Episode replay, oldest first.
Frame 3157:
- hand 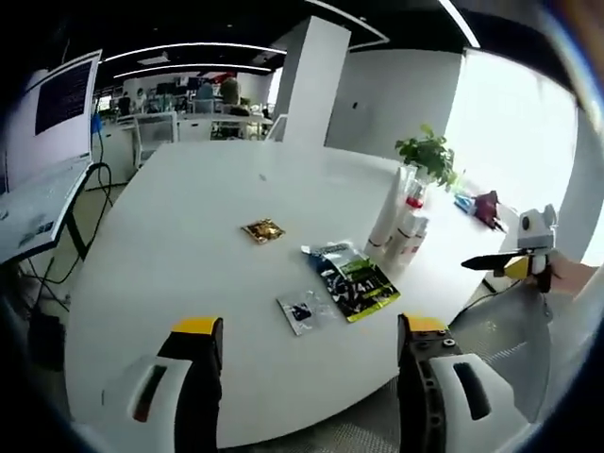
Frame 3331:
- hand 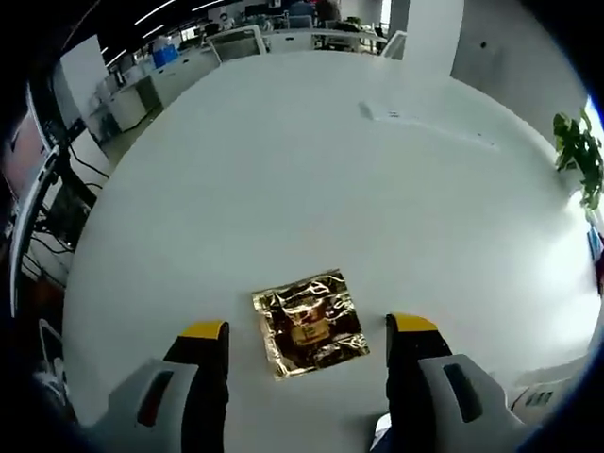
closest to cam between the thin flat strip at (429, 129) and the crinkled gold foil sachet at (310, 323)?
the crinkled gold foil sachet

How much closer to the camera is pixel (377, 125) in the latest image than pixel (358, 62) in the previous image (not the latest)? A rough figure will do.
8 ft

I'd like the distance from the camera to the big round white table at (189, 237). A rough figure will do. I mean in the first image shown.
1 ft

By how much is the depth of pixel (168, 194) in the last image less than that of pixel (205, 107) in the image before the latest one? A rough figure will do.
9 ft

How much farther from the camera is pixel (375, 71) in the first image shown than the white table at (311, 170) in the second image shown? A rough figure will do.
8 ft

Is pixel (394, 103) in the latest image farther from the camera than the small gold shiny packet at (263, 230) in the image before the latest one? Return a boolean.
false

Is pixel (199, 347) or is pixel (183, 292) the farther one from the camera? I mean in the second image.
pixel (183, 292)

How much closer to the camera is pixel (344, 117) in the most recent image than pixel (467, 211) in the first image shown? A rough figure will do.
2 ft

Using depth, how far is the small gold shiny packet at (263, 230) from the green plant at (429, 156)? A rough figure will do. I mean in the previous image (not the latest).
3 ft

